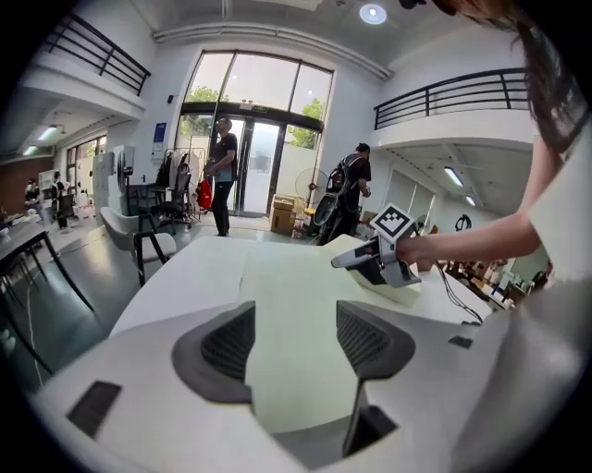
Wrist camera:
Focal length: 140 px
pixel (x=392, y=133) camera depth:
88.7 inches
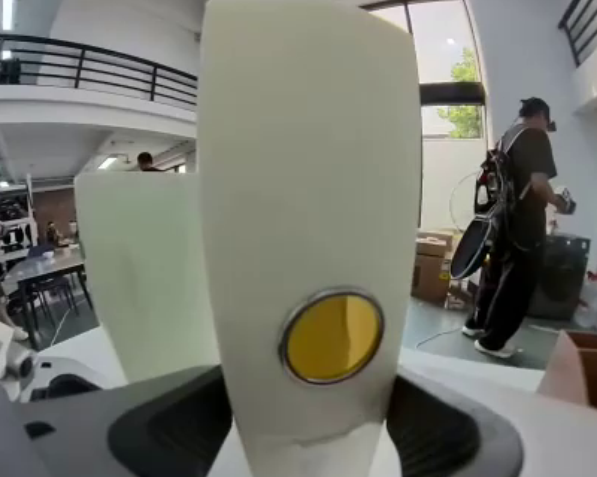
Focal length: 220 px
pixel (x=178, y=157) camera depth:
200.4 inches
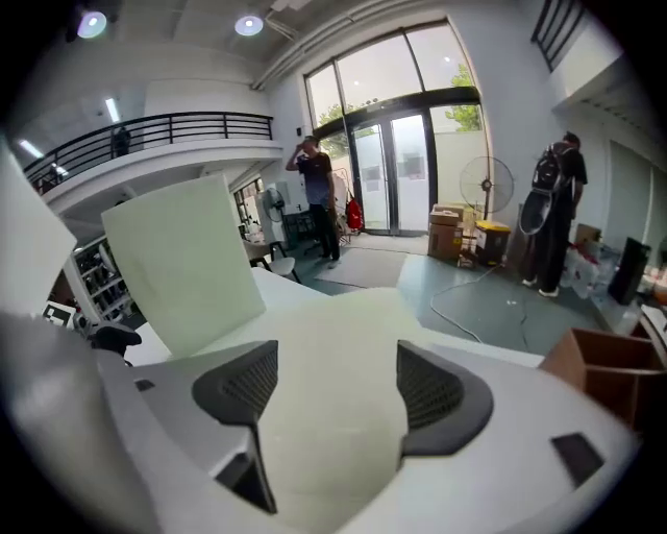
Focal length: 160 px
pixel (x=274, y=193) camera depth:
155.3 inches
